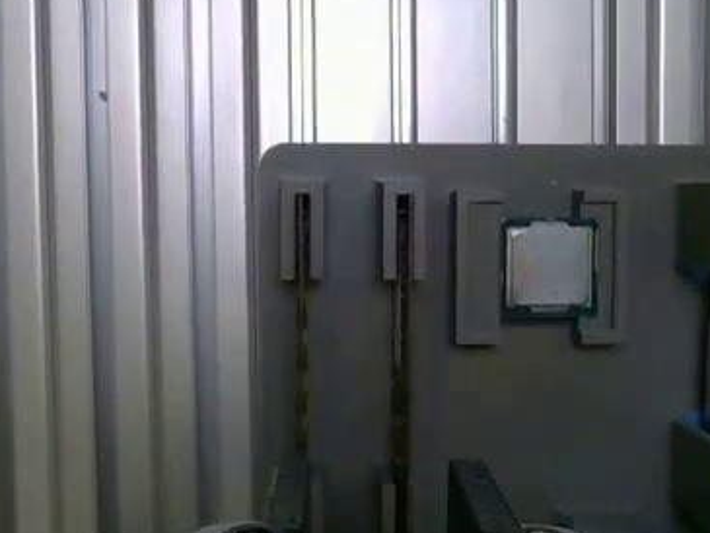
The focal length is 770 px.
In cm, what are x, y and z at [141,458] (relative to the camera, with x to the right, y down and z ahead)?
(-8.4, 7.5, 30.0)

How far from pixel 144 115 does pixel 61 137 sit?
33 millimetres

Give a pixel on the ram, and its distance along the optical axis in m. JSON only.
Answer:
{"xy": [401, 333], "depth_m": 0.292}

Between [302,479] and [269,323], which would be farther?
[269,323]

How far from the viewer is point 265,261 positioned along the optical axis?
11.41 inches

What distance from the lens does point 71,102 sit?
28.8 cm

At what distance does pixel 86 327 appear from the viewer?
294 mm

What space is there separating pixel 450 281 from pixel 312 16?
0.114 metres

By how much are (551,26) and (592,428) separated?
0.157m

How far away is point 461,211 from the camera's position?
0.928 feet

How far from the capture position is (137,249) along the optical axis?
29.4 centimetres

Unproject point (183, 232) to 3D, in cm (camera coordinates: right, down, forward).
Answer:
(-6.6, -1.3, 29.5)

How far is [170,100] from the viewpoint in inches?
11.44

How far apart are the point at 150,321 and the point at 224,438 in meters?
0.054

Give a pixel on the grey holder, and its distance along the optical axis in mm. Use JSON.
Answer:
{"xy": [539, 432], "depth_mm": 301}

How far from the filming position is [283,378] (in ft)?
0.959

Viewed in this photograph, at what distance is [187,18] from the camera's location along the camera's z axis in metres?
0.289

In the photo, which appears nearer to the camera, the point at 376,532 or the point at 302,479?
the point at 302,479
